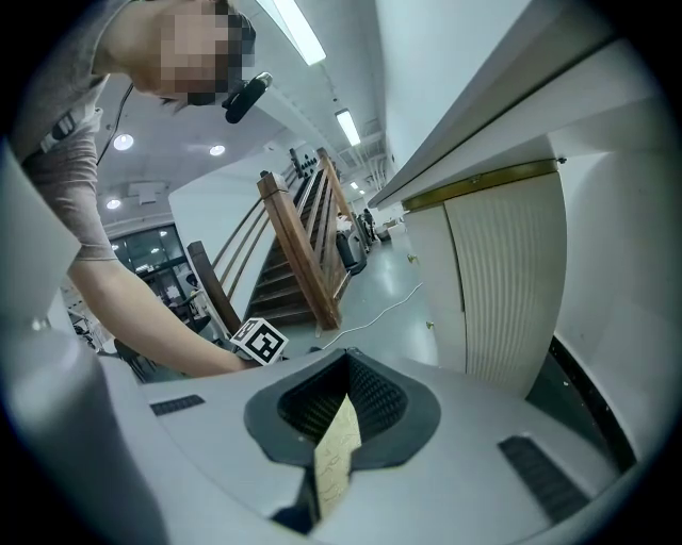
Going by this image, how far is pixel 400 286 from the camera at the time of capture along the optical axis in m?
1.540

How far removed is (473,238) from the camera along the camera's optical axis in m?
0.224

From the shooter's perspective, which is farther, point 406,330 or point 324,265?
point 324,265

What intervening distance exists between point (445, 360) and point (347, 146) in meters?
3.882

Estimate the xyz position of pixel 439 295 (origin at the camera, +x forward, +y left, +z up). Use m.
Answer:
(0.344, -0.214, -0.058)

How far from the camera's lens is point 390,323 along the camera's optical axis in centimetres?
108.1

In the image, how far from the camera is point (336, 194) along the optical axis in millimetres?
2752

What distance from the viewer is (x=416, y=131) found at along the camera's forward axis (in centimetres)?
122.2

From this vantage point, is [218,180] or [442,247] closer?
[442,247]

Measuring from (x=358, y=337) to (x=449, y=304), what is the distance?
855 mm

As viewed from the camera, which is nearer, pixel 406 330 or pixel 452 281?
pixel 452 281

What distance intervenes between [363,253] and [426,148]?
2.647 meters

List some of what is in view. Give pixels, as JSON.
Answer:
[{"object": "seat", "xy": [338, 461]}]

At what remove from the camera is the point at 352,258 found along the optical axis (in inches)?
93.63

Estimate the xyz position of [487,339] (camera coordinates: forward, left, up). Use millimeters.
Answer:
(265, -298, -146)

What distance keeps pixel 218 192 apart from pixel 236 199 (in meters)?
0.316

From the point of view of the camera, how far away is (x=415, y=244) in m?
0.369

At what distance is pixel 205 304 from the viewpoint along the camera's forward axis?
1655 mm
